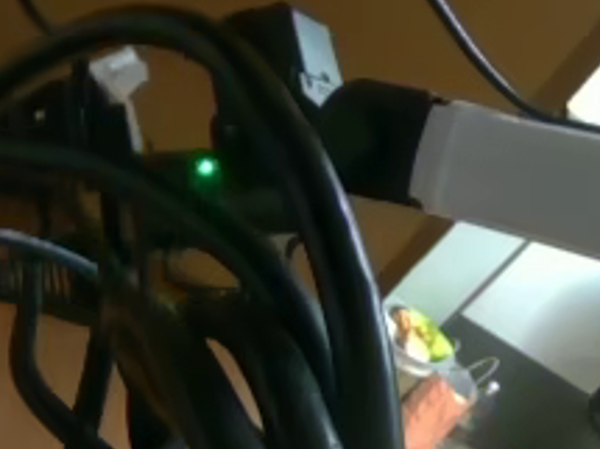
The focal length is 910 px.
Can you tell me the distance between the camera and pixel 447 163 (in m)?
0.447

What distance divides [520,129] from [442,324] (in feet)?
8.000

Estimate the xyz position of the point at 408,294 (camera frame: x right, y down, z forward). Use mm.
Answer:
(342, 217, 2782)

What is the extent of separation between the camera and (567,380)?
2.812m

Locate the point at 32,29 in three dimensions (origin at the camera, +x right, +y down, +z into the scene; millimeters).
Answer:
(-240, -176, 886)

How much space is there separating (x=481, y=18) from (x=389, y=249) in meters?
0.249

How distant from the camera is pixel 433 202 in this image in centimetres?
45.0

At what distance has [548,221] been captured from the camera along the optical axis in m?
0.417

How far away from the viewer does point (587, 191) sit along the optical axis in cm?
40.7

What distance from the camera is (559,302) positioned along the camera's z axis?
2742 millimetres

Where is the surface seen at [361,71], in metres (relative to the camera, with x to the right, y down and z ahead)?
(0.061, -0.144, 0.878)

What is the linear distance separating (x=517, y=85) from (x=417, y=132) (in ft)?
1.473

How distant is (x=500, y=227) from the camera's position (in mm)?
431

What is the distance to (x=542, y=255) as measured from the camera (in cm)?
269.7

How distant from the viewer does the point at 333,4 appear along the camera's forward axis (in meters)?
0.862
